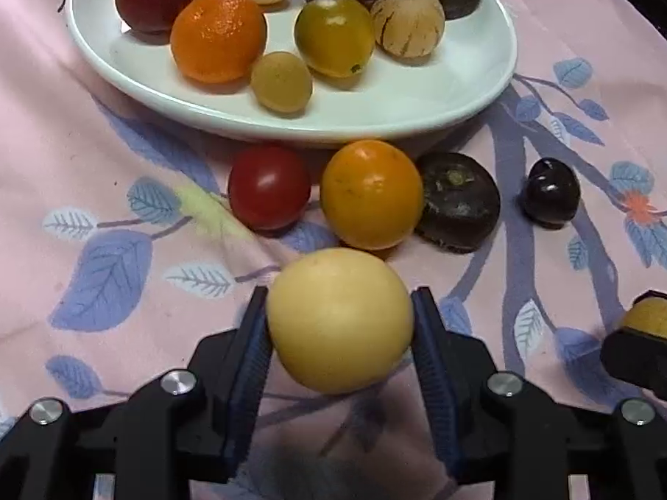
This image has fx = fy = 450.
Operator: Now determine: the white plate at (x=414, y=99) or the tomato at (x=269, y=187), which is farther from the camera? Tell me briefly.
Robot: That would be the white plate.
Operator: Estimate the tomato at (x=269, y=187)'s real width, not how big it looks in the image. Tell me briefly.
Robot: Best guess: 0.030m.
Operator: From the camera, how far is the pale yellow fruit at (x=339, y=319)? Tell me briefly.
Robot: Around 0.097m.
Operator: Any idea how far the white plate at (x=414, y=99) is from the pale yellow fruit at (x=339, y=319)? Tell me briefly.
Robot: I'd say 0.152m.
